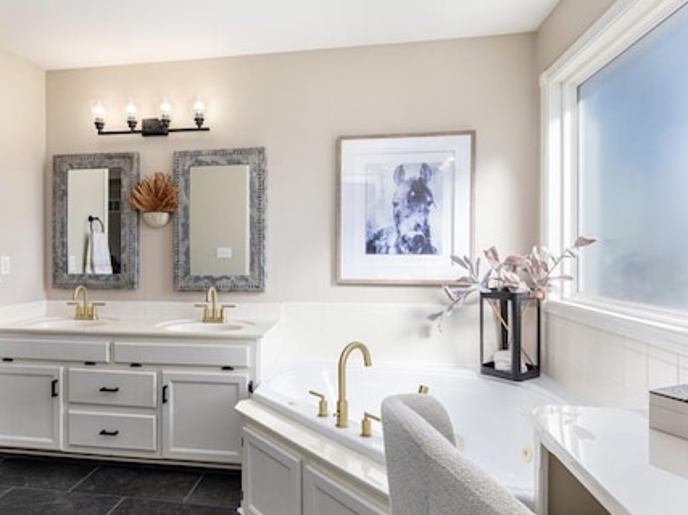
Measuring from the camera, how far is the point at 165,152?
312 centimetres

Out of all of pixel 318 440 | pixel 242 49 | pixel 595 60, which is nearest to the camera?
pixel 318 440

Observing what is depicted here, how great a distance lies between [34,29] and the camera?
257 centimetres

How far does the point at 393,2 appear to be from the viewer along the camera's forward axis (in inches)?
99.4

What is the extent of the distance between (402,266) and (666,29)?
1635 mm

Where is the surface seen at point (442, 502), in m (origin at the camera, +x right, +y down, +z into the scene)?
(0.15, 0.39, 0.77)

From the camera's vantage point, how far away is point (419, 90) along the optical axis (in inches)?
119

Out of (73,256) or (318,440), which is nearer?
(318,440)

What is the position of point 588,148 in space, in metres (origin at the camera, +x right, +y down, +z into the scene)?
(1.20, -0.54, 2.57)

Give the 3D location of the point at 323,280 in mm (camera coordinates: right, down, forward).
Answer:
(-150, 150, 3057)

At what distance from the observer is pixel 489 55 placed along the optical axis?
2985mm

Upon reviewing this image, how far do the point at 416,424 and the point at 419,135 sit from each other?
7.88ft

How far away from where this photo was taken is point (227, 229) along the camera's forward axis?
10.0 feet

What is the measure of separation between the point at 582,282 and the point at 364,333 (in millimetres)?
1204

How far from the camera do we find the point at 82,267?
3113 mm

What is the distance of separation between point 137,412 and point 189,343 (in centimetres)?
51

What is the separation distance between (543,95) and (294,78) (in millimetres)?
1467

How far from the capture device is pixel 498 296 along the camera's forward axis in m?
2.60

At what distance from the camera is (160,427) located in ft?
8.38

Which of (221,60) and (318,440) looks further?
(221,60)

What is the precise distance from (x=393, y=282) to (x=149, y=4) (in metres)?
2.08

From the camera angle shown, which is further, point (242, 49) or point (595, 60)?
point (242, 49)

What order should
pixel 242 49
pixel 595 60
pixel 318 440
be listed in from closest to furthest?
pixel 318 440
pixel 595 60
pixel 242 49
